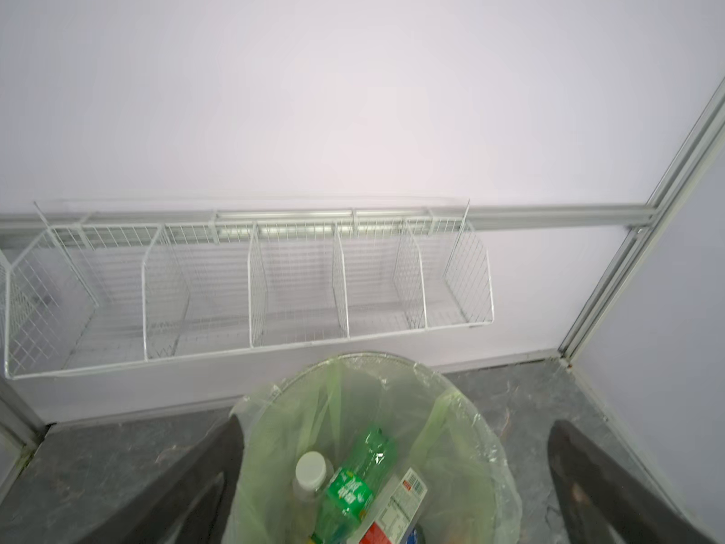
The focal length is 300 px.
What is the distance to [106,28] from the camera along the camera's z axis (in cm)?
33.1

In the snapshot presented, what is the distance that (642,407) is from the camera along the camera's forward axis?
0.625 metres

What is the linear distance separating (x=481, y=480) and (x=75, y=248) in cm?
56.0

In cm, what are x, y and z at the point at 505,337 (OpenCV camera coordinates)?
(36.3, 15.2, 74.3)

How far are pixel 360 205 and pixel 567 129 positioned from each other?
0.354 m

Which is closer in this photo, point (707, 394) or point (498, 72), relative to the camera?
point (498, 72)

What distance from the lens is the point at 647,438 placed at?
616mm

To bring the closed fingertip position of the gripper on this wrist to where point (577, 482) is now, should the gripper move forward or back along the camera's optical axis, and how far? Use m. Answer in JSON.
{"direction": "back", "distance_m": 0.019}

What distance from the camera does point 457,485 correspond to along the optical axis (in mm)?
354

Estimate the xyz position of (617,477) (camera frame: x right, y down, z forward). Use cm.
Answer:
(5.8, 4.4, 6.5)

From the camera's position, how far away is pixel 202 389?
64.5 centimetres

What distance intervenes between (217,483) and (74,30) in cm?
44.4

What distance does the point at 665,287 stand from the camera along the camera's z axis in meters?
0.571

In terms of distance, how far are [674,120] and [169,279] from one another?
882 millimetres

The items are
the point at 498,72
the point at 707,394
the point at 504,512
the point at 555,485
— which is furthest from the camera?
the point at 707,394

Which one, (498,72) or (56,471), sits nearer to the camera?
(498,72)

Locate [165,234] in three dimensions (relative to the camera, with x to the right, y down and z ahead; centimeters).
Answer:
(-26.4, -4.8, 43.9)

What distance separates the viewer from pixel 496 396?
0.691 m

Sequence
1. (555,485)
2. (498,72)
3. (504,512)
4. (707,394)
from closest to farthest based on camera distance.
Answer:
(555,485) → (504,512) → (498,72) → (707,394)

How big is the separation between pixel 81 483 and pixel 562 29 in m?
0.980

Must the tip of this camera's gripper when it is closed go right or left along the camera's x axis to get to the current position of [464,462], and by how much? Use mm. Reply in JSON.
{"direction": "right", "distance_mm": 111}

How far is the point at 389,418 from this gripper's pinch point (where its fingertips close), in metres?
0.389

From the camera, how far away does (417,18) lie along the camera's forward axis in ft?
1.187

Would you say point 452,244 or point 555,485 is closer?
point 555,485

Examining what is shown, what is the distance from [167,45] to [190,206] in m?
0.175

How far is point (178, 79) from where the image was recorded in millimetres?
362

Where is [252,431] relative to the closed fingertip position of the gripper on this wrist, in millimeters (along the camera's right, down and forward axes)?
(-119, 104, 234)
